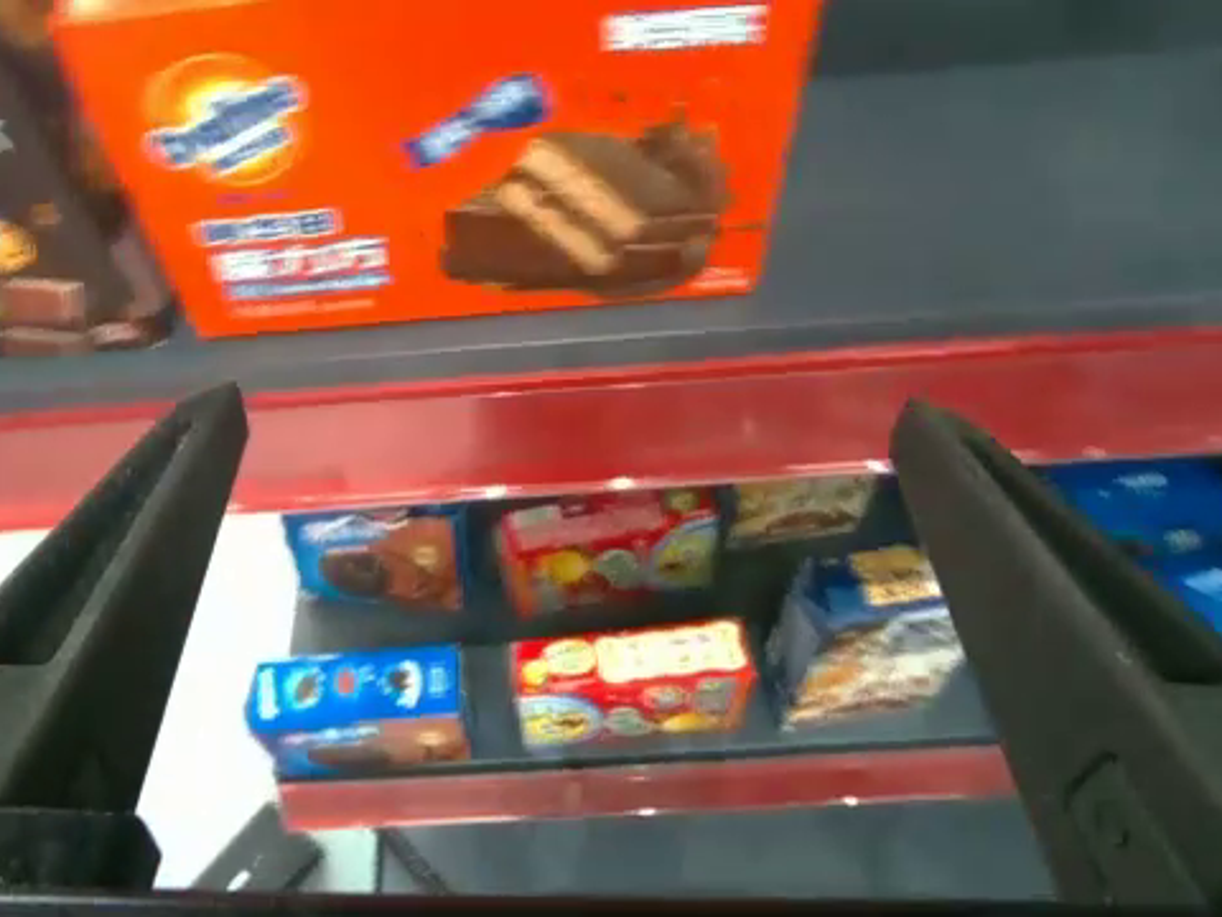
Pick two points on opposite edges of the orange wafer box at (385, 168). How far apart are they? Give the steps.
True size ≈ 15.5 cm
Opposite edges: (115, 168), (780, 168)
Size in the image = 780 − 115 = 665 px
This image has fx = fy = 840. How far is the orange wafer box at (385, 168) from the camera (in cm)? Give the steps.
Depth = focal length × true size ÷ size in the image = 840 × 15.5 ÷ 665 = 19.6 cm
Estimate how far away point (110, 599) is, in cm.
8.5
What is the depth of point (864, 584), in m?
0.427
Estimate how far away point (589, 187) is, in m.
0.200
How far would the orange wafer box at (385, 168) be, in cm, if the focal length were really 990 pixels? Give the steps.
Depth = focal length × true size ÷ size in the image = 990 × 15.5 ÷ 665 = 23.1 cm
